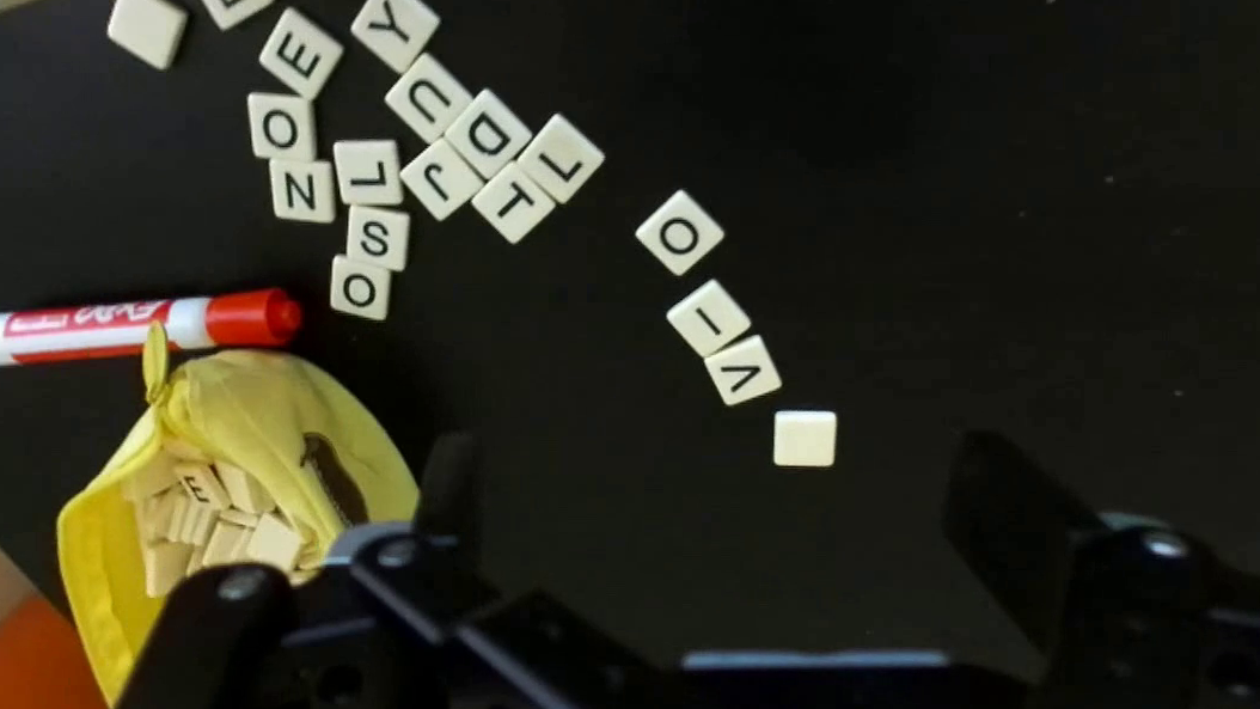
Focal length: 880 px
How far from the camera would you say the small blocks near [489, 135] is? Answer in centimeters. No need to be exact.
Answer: Roughly 26cm from the viewpoint.
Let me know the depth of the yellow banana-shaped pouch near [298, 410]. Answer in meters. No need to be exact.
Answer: It's roughly 0.28m from the lens.
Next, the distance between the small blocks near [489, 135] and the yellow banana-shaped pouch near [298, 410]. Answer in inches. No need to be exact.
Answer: That's roughly 4in.
